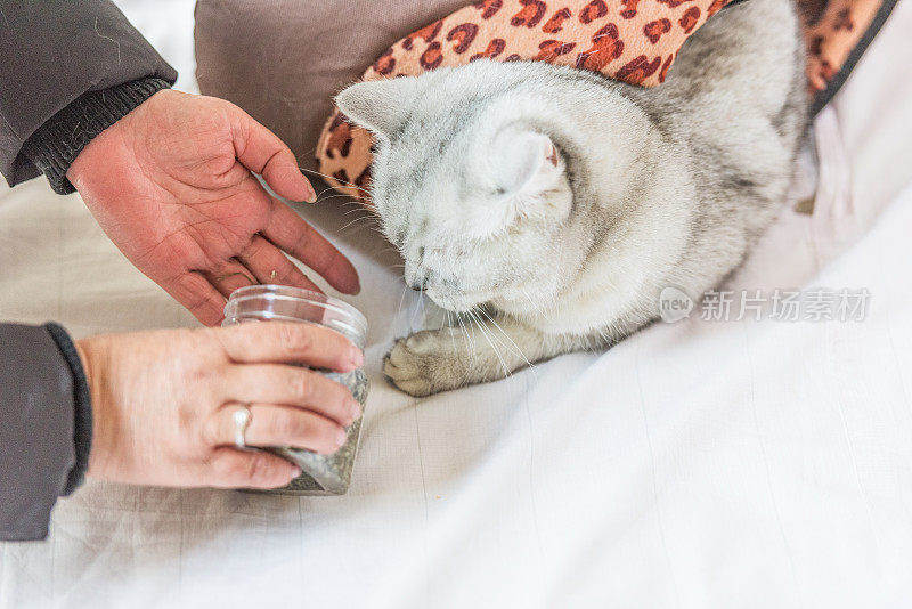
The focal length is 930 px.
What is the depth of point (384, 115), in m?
0.482
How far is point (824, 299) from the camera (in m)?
0.474
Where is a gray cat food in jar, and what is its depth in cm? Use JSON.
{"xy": [357, 381], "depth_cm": 42.9}
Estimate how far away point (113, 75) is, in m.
0.475
